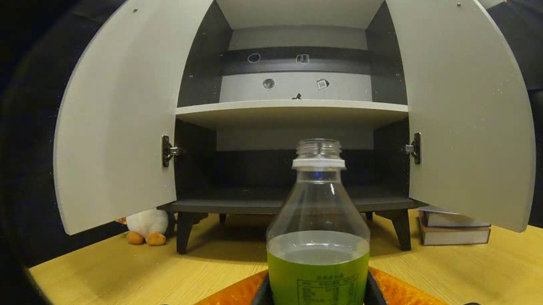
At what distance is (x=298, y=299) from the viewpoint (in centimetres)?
8.4

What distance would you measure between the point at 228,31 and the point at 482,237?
39.64 inches

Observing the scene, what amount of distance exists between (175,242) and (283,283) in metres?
0.477

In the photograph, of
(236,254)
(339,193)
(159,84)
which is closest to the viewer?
(339,193)

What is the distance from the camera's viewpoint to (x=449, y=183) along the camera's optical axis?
22.7 centimetres

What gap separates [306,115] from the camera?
1.421 feet

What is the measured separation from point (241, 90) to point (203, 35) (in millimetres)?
257

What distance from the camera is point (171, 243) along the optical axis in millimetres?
455

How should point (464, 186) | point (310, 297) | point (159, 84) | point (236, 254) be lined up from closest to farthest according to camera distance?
point (310, 297) → point (464, 186) → point (159, 84) → point (236, 254)

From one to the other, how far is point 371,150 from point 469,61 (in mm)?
461

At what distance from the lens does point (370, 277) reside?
9.8cm

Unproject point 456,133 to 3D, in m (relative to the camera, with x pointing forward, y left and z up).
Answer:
(0.212, -0.243, 0.040)

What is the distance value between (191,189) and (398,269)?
1.515ft

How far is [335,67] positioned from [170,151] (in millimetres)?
550

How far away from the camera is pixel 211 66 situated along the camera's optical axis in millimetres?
559

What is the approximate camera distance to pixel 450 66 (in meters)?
0.207

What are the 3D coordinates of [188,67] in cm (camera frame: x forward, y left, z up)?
(42.1, 19.4, 21.4)

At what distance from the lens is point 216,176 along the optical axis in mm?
640

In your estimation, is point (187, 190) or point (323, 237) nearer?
point (323, 237)

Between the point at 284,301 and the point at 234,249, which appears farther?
the point at 234,249

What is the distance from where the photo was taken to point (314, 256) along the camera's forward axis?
0.285ft

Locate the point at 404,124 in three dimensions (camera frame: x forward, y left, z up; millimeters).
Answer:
(379, -264, 74)
